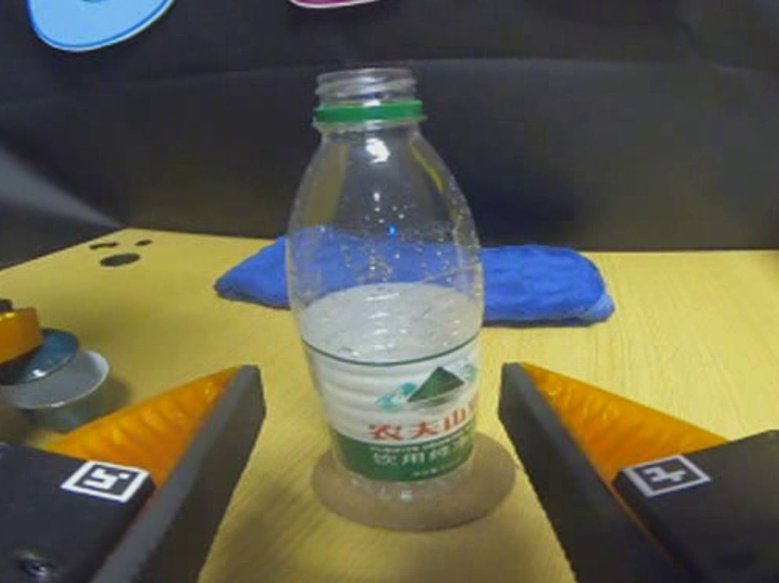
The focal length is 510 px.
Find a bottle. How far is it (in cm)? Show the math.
Location: (384, 279)
Edges: (294, 312), (482, 287)
Size in pixels = √((482 - 294)² + (312 - 287)²) = 190 px
Actual size ≈ 6.7 cm
Distance = focal length · actual size / size in pixels = 510 · 6.7 / 190 = 18.0 cm
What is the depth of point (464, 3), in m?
0.503
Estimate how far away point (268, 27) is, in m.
0.574
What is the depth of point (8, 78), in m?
0.595
